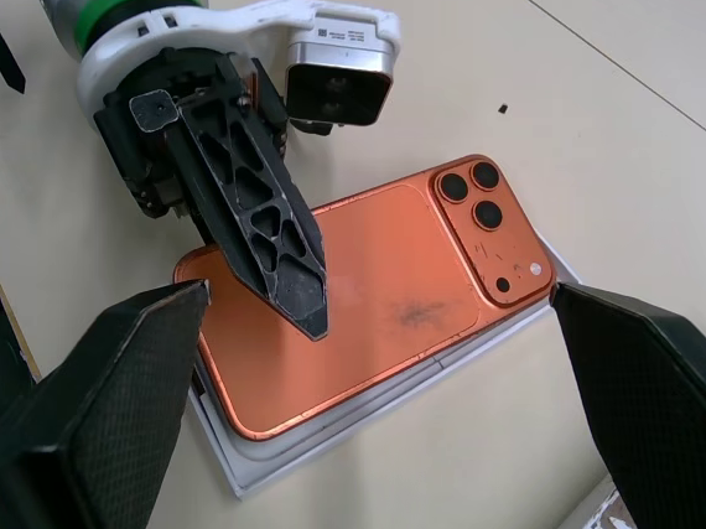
Question: At what distance from the camera does the point at column 395, row 406 appear in millimeters? Just the number.
Answer: 205

Question: Depth ordering question: the point at column 227, row 201 in front of the point at column 399, row 429 relative to the camera?
Answer: Yes.

Question: I want to know how far the point at column 395, row 406 is from the point at column 227, row 201. Report lengths in millimeters. Just the number.
Answer: 118

Question: Range to the point at column 427, row 482 in millimeters? Just the number.
Answer: 194

Question: depth from camera for the point at column 336, row 97
Report lengths in millimeters. Just the number.
Answer: 180

Question: If I'm looking through this camera, how far away is the point at column 404, row 471 in millimeters? Just the number.
Answer: 195

